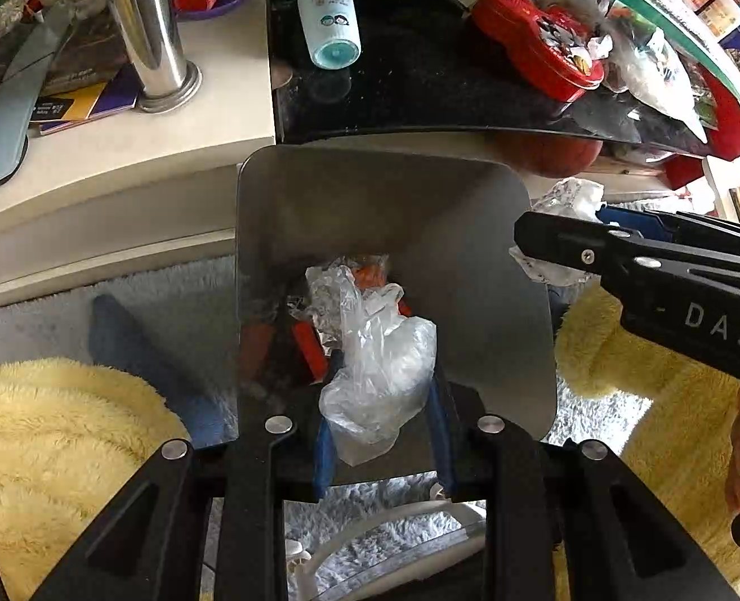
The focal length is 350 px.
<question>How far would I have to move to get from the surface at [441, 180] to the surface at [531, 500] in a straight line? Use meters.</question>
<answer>0.193 m</answer>
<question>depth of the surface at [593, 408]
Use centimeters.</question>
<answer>48.2 cm</answer>
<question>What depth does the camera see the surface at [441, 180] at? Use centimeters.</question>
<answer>20.7 cm</answer>
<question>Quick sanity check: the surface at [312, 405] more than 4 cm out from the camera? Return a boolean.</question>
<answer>True</answer>
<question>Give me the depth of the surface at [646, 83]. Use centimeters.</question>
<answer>25.3 cm</answer>
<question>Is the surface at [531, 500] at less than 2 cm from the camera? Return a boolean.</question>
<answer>False</answer>
